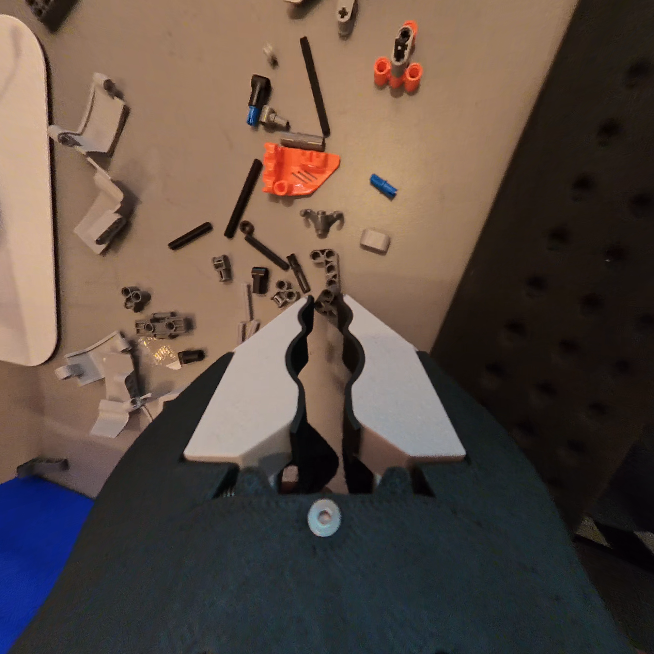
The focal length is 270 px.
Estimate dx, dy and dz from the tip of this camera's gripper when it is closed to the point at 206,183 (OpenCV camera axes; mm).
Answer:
(-73, -71, 14)

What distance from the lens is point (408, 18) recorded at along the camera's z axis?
0.135 metres

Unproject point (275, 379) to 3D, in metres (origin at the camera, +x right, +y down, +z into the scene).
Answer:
(-0.016, 0.016, 0.083)

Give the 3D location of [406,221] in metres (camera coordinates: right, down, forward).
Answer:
(0.043, -0.057, 0.149)

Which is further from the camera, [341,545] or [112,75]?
[112,75]

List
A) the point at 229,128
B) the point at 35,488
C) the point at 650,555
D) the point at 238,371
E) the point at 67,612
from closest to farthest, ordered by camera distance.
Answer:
the point at 67,612 → the point at 238,371 → the point at 229,128 → the point at 35,488 → the point at 650,555

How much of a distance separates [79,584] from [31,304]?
240mm

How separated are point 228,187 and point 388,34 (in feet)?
0.370

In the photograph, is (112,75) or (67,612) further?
(112,75)

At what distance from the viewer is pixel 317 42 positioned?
14.4 cm

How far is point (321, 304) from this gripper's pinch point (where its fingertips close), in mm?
12

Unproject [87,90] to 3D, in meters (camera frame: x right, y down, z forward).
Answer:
(-0.149, -0.147, 0.170)

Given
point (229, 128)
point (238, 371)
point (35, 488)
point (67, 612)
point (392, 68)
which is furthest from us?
point (35, 488)

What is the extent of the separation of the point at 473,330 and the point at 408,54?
0.427ft

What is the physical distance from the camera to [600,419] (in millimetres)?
127

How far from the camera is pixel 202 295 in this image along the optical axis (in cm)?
17.8

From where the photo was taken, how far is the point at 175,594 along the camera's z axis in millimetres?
41

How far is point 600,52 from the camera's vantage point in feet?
0.360

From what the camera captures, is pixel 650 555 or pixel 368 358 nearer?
pixel 368 358

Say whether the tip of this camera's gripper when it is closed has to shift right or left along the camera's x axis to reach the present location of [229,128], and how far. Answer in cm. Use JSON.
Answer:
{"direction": "left", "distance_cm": 5.7}

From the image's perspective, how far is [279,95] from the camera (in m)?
0.151

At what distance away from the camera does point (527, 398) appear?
0.131 meters

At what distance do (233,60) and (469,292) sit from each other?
0.592 feet

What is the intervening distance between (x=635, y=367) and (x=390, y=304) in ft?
0.362

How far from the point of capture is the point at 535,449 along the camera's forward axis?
134 millimetres

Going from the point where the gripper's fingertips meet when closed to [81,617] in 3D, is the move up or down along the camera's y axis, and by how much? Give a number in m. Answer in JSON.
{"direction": "down", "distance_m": 0.056}

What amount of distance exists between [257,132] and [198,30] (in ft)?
0.211
